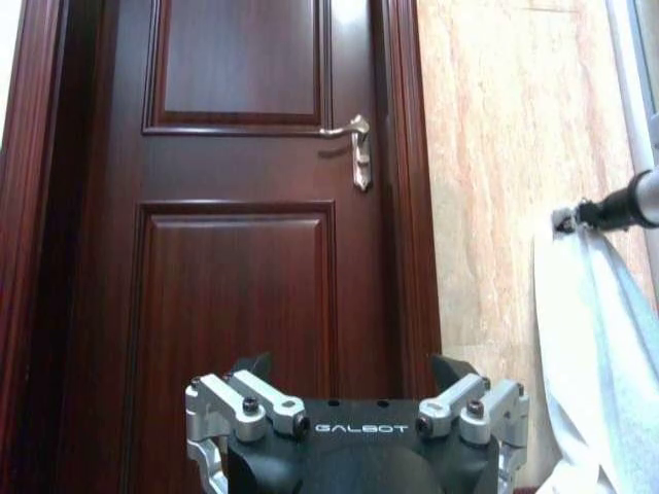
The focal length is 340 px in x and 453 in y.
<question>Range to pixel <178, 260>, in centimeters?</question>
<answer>About 73.5 cm</answer>
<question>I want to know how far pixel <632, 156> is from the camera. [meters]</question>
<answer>About 0.774 m</answer>
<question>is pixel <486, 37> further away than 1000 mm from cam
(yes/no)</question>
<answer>No</answer>
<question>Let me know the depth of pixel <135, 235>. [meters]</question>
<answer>About 0.732 m</answer>
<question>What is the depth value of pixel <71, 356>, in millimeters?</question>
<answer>About 678 mm</answer>
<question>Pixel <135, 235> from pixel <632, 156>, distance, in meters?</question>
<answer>About 1.128 m</answer>
